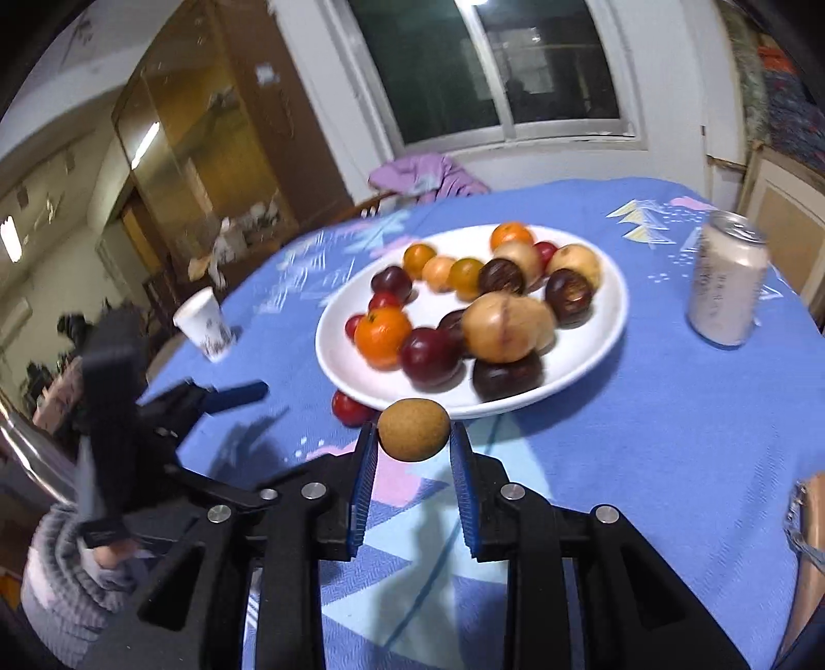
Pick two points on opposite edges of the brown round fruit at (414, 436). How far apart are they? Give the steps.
Physical size ≈ 2.5 cm
Edges: (411, 399), (417, 461)
Apparent size = sqrt((417 - 411)^2 + (461 - 399)^2) = 62 px
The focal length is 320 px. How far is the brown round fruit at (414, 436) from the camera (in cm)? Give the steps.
Distance = focal length * physical size / apparent size = 320 * 2.5 / 62 = 12.9 cm
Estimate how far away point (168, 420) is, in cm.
16.0
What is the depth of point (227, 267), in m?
1.24
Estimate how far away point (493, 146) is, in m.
1.14
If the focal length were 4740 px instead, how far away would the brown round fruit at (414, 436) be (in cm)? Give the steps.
Distance = focal length * physical size / apparent size = 4740 * 2.5 / 62 = 191.1 cm
